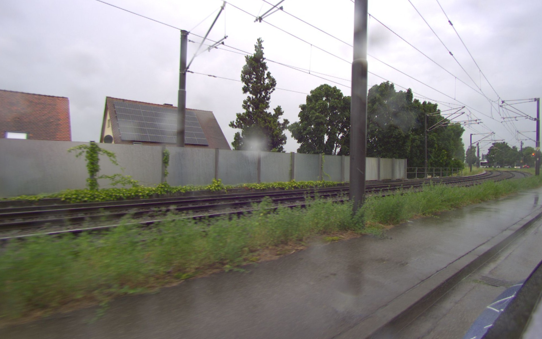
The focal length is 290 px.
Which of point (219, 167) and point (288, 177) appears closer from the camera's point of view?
point (219, 167)

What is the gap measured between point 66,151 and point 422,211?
36.8 feet

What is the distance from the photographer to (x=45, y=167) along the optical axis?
910cm

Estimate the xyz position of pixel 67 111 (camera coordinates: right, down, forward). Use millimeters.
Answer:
(-16091, -4422, 22297)

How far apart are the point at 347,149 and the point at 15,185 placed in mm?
18468

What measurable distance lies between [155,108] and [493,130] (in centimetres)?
5744

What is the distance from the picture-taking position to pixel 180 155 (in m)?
12.1

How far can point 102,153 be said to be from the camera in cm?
1015

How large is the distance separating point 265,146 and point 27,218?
66.7 feet

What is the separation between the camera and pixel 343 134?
902 inches

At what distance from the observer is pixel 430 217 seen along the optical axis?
312 inches

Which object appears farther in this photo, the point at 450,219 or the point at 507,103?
the point at 507,103

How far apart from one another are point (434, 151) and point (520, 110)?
8380 millimetres

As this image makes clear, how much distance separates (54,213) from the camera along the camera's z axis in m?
7.68

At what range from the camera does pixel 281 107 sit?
26.8 m

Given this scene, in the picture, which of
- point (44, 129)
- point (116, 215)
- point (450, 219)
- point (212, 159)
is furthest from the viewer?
point (44, 129)

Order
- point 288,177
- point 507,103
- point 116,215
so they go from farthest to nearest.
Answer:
point 507,103 → point 288,177 → point 116,215

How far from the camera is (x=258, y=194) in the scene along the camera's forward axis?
44.4ft

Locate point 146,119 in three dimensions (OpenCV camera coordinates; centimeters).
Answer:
(-1191, -458, 2699)

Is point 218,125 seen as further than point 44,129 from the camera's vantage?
Yes

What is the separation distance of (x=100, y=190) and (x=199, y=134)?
19.6 m

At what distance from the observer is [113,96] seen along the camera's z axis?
27.1 m

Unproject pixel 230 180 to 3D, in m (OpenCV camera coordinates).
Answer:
(-1.95, 0.49, 13.79)
